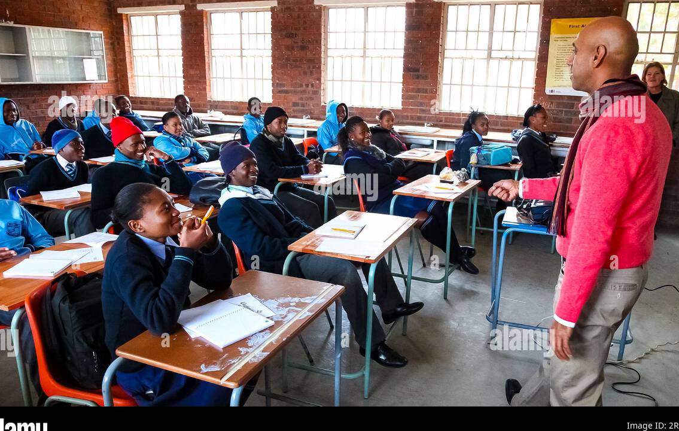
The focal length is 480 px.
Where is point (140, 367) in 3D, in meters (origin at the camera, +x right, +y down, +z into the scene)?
(-0.68, 0.52, 1.67)

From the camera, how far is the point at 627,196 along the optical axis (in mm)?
1467

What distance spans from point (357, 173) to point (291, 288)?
8.38 feet

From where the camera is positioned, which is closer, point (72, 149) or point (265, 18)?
point (72, 149)

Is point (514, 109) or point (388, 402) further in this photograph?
point (514, 109)

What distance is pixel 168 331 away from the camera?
157 cm

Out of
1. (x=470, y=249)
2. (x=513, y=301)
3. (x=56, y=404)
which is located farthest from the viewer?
(x=470, y=249)

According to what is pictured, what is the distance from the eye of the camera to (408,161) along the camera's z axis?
5.66m

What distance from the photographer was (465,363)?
108 inches

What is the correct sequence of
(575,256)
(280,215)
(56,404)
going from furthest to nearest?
(280,215)
(56,404)
(575,256)

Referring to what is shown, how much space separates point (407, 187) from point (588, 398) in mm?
2301

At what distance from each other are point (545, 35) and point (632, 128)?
555cm

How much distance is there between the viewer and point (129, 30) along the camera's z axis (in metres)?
9.15

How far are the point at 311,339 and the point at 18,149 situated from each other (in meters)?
4.68

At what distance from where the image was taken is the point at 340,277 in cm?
248

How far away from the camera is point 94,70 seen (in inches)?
346

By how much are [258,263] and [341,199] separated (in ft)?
12.5

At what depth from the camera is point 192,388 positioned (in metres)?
1.62

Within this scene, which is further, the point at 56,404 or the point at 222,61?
the point at 222,61

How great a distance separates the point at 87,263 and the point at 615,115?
2189mm

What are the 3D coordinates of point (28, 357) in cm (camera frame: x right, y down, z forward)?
(-112, 51, 175)

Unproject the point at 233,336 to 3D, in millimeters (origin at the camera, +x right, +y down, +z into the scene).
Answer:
(-339, 386, 1551)
